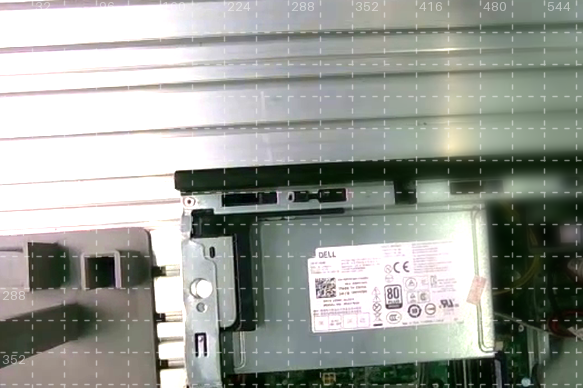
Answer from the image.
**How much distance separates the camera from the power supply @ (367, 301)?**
Roughly 223 mm

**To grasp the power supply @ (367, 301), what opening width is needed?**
Roughly 79 mm

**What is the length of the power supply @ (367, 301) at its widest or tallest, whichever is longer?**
Roughly 119 mm

